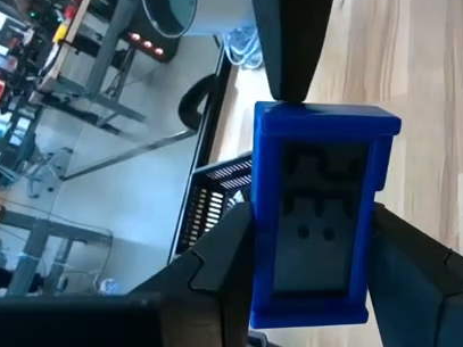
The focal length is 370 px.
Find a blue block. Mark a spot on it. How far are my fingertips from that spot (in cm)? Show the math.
Where the fingertips would meet: at (306, 227), depth ≈ 11.0 cm
Blue block: at (321, 154), depth ≈ 9.0 cm
Forward = object depth - fingertip depth = 9.0 - 11.0 = -2.0 cm
Right of the fingertips ≈ 0.2 cm
Down from the fingertips ≈ -2.1 cm
Total distance = √(forward² + right² + down²) = √((-2.0)² + 0.2² + (-2.1)²) = 2.9 cm
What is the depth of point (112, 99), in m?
3.423
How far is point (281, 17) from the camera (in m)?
0.085
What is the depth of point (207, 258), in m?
0.072
